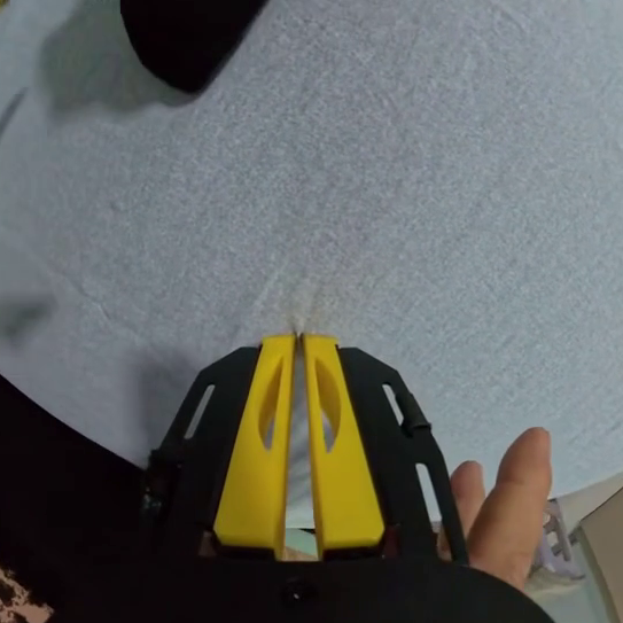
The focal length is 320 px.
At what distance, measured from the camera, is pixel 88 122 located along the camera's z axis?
0.523 ft

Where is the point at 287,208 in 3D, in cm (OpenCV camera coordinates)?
(-1.3, -5.6, 17.0)

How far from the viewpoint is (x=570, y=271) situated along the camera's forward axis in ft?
0.55

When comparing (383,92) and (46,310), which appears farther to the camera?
(46,310)

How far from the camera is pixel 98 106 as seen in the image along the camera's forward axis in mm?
156

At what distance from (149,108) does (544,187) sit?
0.761ft

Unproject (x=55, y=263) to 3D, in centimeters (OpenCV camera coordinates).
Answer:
(-19.2, -4.3, 19.5)

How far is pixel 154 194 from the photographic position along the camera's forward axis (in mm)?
173

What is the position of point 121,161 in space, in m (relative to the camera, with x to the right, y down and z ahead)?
(-0.116, -0.096, 0.167)

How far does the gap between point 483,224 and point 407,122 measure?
0.07m

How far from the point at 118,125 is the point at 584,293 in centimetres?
31.7

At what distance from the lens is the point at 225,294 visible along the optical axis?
0.624 ft

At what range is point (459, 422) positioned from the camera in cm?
21.2

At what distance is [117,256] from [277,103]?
0.14m

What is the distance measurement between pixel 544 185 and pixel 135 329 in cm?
27.9

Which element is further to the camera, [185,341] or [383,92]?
[185,341]

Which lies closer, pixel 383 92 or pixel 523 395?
pixel 383 92

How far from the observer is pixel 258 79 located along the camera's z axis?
14.7cm

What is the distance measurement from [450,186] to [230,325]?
0.15 metres

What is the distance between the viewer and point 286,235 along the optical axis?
176 millimetres

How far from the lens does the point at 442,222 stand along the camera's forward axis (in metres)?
0.17
